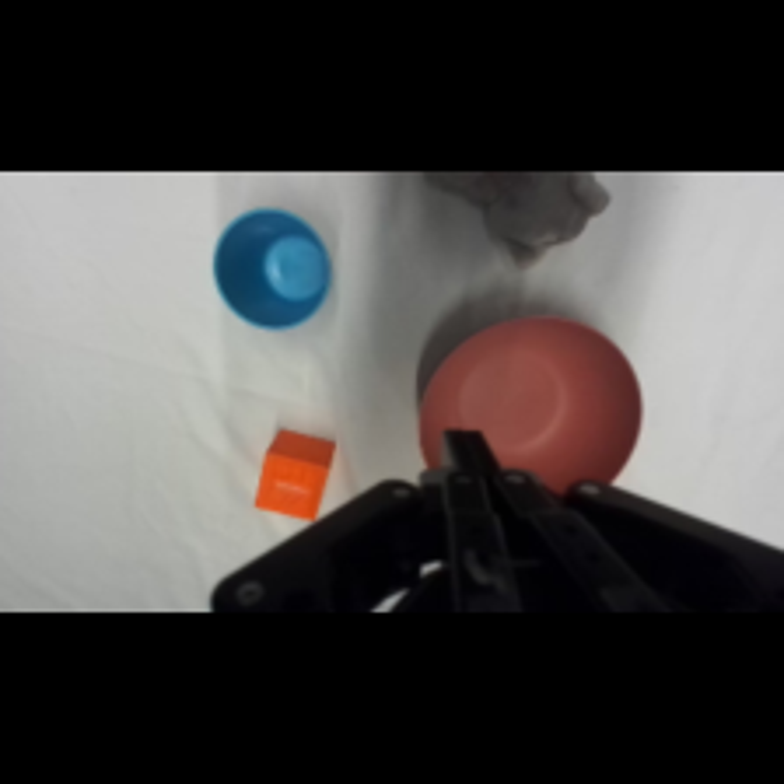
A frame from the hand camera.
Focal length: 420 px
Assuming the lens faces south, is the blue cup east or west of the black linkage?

east

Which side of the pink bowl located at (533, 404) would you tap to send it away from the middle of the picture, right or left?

left

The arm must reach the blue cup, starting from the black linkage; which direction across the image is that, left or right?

left

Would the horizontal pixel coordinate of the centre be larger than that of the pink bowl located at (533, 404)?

no

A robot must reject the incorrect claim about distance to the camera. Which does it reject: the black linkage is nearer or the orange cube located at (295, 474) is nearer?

the orange cube is nearer

